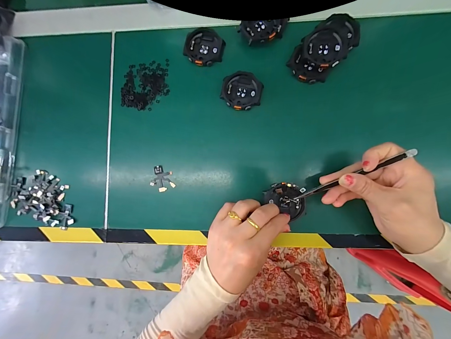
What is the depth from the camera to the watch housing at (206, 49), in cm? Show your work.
Opposite edges: (183, 46), (225, 46)
Actual size parallel to the image plane: about 5.7 cm
Size in pixels = 225 - 183 = 42 px
Focal length: about 200 px
Depth = focal length * actual size / size in pixels = 200 * 5.7 / 42 = 27.1 cm
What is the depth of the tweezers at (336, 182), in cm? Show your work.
Opposite edges: (294, 198), (418, 150)
Actual size parallel to the image plane: about 14.6 cm
Size in pixels = sqrt((418 - 294)^2 + (198 - 150)^2) = 133 px
Depth = focal length * actual size / size in pixels = 200 * 14.6 / 133 = 22.0 cm
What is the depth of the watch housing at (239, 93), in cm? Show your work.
Opposite edges: (220, 91), (262, 91)
Actual size parallel to the image plane: about 5.7 cm
Size in pixels = 262 - 220 = 42 px
Depth = focal length * actual size / size in pixels = 200 * 5.7 / 42 = 27.1 cm
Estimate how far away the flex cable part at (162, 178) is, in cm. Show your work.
Opposite edges: (161, 165), (161, 192)
Actual size parallel to the image plane: about 3.7 cm
Size in pixels = 192 - 165 = 27 px
Depth = focal length * actual size / size in pixels = 200 * 3.7 / 27 = 27.4 cm
